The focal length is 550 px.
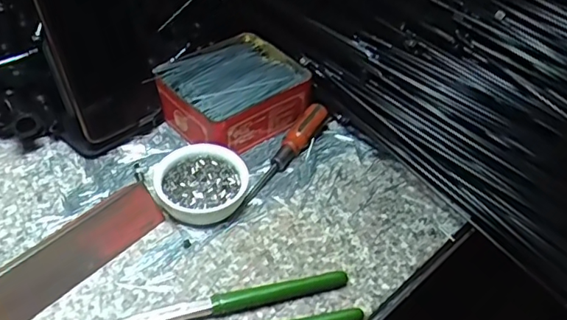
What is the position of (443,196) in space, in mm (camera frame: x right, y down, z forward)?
(136, 31, 470)

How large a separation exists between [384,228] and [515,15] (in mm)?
233

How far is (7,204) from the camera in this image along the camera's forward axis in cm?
43.7

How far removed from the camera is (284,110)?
513mm

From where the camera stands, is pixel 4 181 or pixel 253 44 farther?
pixel 253 44

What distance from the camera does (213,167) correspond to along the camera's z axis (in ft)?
1.52

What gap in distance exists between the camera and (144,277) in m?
0.39

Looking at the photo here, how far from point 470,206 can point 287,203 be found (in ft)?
0.50

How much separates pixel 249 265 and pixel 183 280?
50mm

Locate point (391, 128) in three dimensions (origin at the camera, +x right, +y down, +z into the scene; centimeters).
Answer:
(9.6, -2.8, 49.2)

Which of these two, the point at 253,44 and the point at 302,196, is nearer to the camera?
the point at 302,196

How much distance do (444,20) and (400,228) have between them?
204mm

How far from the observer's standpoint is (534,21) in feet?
1.64

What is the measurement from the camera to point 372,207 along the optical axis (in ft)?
1.52

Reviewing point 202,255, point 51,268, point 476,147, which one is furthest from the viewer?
point 476,147

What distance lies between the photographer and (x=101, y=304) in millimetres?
377

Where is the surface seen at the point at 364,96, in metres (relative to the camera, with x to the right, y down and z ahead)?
(0.074, -0.057, 0.503)

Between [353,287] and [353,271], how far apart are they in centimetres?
1.4

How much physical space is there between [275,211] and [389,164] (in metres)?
0.12

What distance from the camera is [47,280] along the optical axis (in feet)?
1.23

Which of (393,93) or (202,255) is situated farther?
(393,93)

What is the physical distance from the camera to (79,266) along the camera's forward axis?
1.272 ft

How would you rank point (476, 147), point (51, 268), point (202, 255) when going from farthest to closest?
point (476, 147) → point (202, 255) → point (51, 268)
